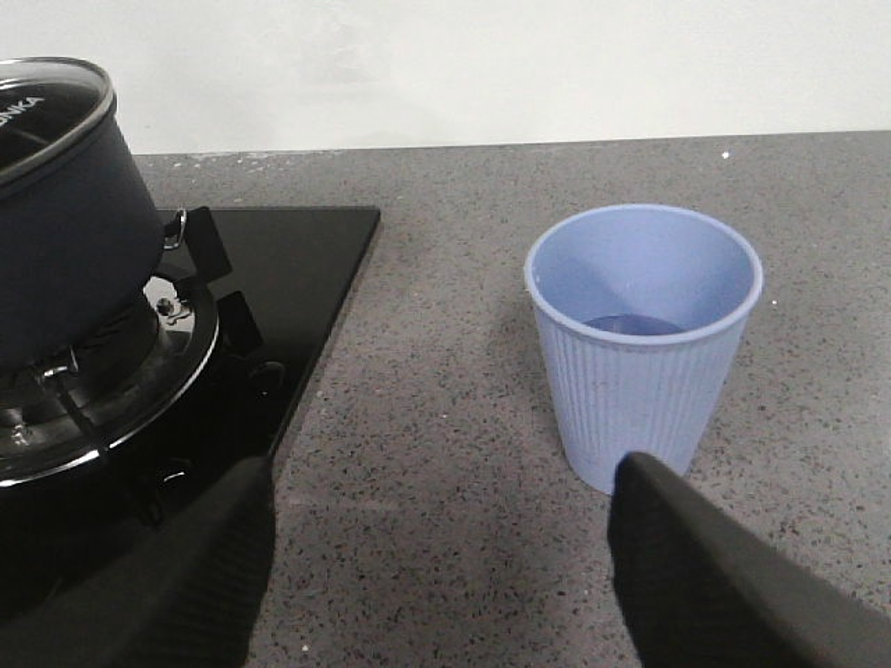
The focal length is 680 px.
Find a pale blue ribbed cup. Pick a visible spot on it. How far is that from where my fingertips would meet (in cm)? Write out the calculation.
Where the fingertips would meet: at (454, 504), depth ≈ 11.7 cm
Pale blue ribbed cup: at (663, 279), depth ≈ 28.2 cm
Ahead = object depth - fingertip depth = 28.2 - 11.7 = 16.5 cm
Right of the fingertips ≈ 8.7 cm
Down from the fingertips ≈ -4.9 cm
Total distance = sqrt(ahead^2 + right^2 + down^2) = sqrt(16.5^2 + 8.7^2 + (-4.9)^2) = 19.3 cm
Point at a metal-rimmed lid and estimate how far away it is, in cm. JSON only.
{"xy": [35, 121], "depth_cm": 29.2}
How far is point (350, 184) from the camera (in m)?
0.523
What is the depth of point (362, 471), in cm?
32.3
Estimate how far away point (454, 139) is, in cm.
56.1
